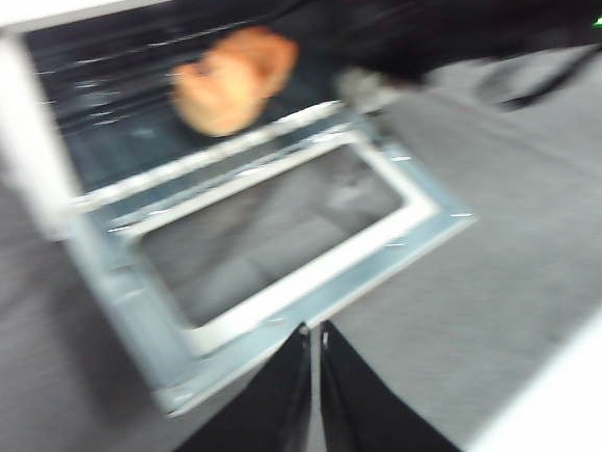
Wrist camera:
Comparing the spot at x=558, y=312 and the bread at x=229, y=78, the more distant object is the spot at x=558, y=312.
The spot at x=110, y=354 lies at a distance from the bread at x=229, y=78 of about 21.6 cm.
The depth of the spot at x=500, y=340 is 38.9 cm.
The camera's distance to the spot at x=494, y=375 comes out to 37.0 cm.
The camera is separated from the spot at x=213, y=55 by 35.3 cm.
In camera coordinates, the spot at x=137, y=104 has a depth of 39.4 cm.
Looking at the spot at x=456, y=154 and the spot at x=110, y=354, the one further back is the spot at x=456, y=154.
